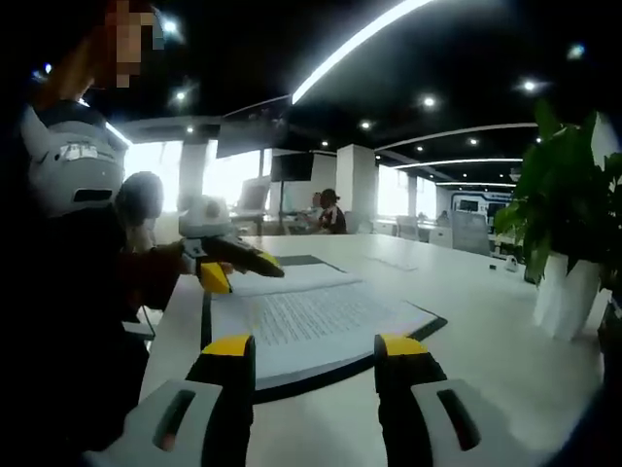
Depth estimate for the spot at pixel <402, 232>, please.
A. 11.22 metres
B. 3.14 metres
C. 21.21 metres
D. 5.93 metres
B. 3.14 metres
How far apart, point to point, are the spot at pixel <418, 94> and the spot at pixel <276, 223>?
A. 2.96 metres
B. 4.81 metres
A. 2.96 metres
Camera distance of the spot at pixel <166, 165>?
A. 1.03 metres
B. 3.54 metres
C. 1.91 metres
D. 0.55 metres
B. 3.54 metres
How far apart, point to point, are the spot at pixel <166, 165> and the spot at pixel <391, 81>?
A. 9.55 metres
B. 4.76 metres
B. 4.76 metres
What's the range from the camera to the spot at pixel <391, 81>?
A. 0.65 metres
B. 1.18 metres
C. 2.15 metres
C. 2.15 metres
